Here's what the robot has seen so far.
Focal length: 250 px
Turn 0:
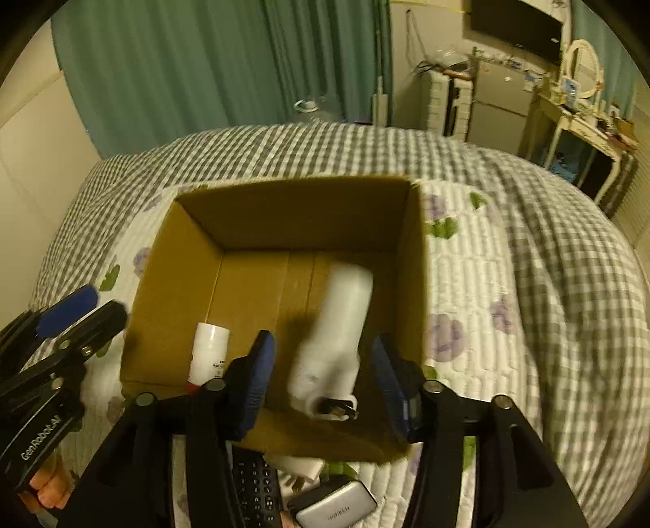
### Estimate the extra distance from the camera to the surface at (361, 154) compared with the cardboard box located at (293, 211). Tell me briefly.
Just about 0.136 m.

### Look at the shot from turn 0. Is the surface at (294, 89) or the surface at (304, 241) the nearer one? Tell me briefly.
It's the surface at (304, 241).

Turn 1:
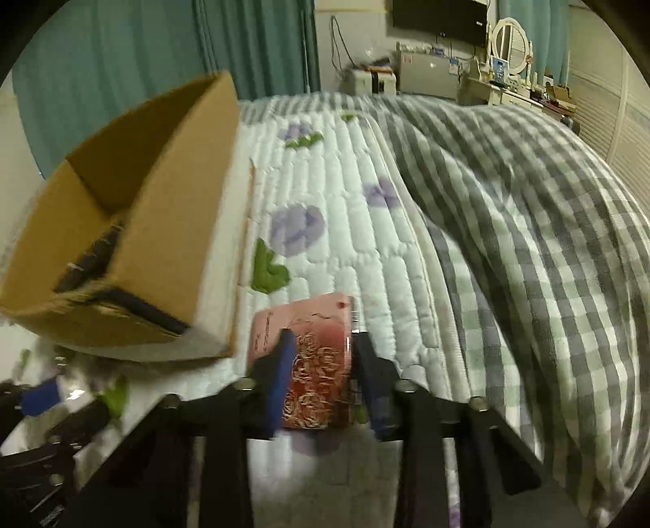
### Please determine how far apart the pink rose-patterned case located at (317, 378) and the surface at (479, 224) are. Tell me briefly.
The distance is about 0.124 m.

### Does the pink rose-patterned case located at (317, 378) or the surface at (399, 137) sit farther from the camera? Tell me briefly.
That would be the surface at (399, 137).

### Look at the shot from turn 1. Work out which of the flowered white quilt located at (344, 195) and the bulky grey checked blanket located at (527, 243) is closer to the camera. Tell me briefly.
The bulky grey checked blanket is nearer.

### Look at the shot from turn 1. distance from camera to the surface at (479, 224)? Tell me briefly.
Its depth is about 0.126 m.

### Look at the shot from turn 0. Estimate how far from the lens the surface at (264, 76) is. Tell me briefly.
Depth: 1.387 m.

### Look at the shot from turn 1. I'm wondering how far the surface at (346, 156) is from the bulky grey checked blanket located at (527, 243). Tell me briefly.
The distance is about 0.173 m.

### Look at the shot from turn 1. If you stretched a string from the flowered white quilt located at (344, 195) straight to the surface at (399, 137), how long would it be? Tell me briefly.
It comes to 0.098 m.

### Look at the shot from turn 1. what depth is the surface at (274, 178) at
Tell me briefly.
The camera is 0.219 m from the surface at (274, 178).

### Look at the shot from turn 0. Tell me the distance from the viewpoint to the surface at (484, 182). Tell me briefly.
0.284 m or so.

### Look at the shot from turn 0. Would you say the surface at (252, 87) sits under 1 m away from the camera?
no

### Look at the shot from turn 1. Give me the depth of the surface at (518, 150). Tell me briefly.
Roughly 0.127 m.

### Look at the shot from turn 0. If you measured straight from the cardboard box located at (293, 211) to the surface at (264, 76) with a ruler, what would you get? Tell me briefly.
The distance is about 1.869 m.

